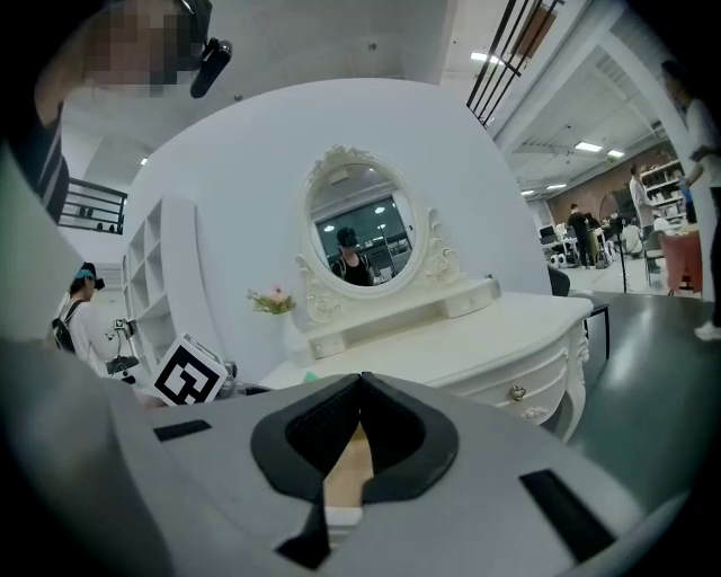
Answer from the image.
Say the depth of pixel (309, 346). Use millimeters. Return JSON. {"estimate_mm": 547}
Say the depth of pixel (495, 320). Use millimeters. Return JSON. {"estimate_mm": 385}
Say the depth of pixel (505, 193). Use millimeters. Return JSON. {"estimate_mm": 603}
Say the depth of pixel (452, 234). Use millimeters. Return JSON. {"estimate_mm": 626}
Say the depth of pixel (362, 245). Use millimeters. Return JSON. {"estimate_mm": 697}
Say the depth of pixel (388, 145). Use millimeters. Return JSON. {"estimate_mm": 639}
